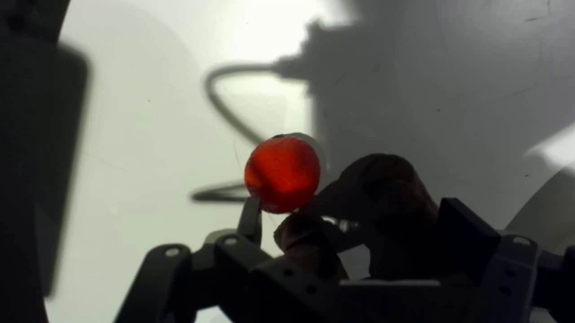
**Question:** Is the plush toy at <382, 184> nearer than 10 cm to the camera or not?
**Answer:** nope

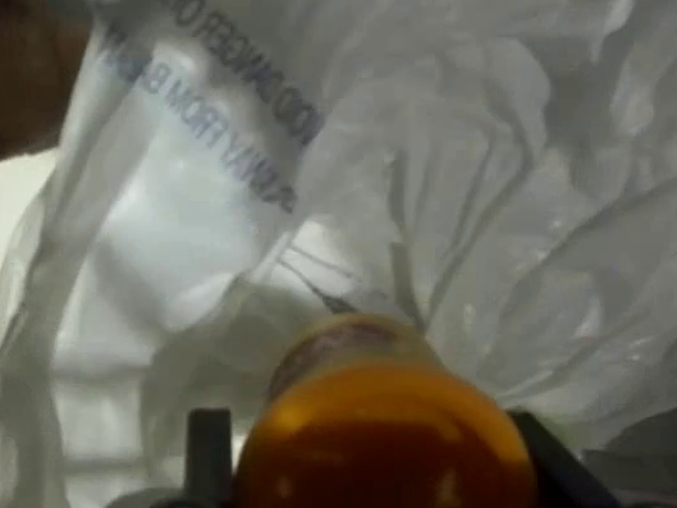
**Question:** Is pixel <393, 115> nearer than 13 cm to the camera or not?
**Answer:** nope

